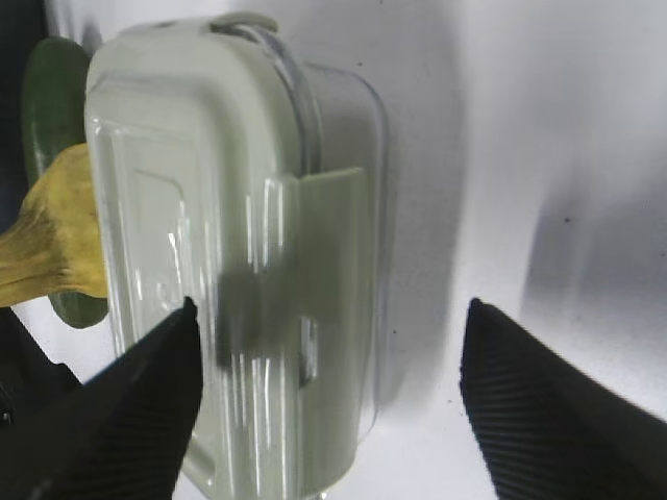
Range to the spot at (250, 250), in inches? 4.5 inches.
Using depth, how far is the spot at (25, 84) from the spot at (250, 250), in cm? 23.5 centimetres.
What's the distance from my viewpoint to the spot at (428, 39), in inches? 5.4 inches.
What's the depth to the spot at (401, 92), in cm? 14.6 centimetres.
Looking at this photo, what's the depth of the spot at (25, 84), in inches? 10.9 inches.
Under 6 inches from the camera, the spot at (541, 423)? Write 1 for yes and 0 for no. 1
